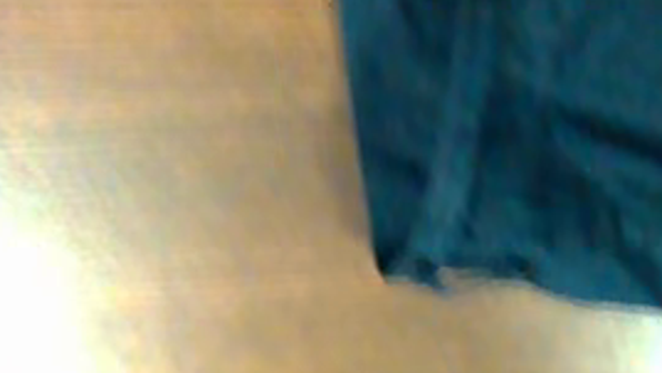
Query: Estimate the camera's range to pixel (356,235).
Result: 0.285 m.
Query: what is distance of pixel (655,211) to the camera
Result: It's 0.244 m away.
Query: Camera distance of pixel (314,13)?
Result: Roughly 0.256 m.
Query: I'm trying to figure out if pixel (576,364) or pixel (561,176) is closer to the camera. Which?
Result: That would be pixel (561,176).
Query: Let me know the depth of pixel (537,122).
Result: Approximately 0.249 m.
